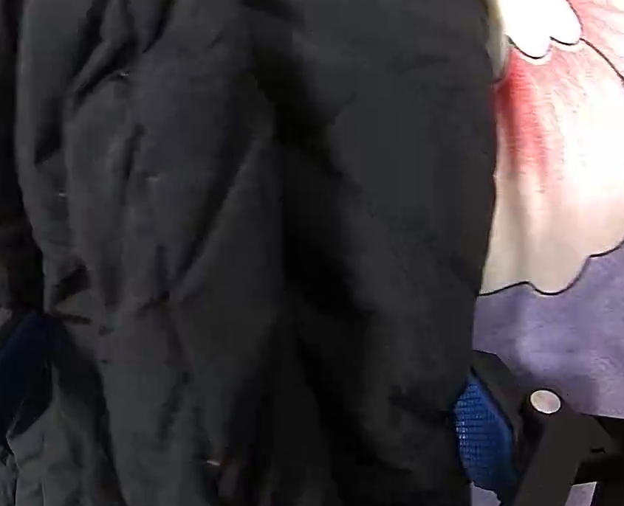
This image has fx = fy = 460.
Q: I want to know how far pixel <168, 225> is from the camera. Round it.
A: 7 centimeters
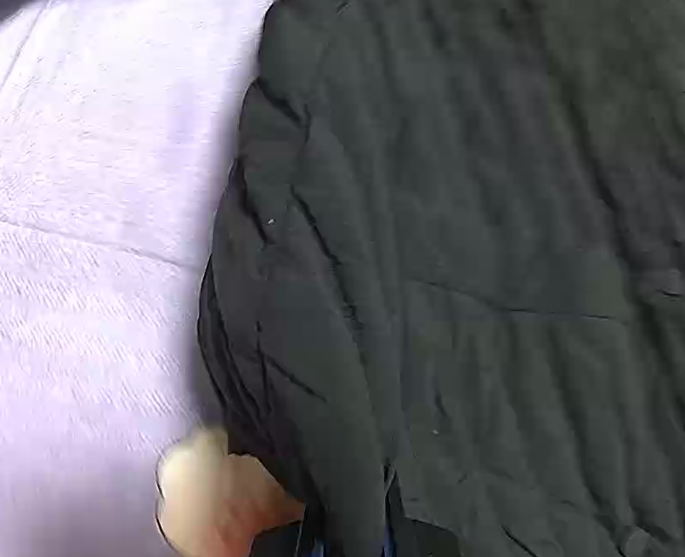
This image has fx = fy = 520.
Q: I want to know how far pixel <227, 267> is from the camera. Round it.
A: 14 centimeters
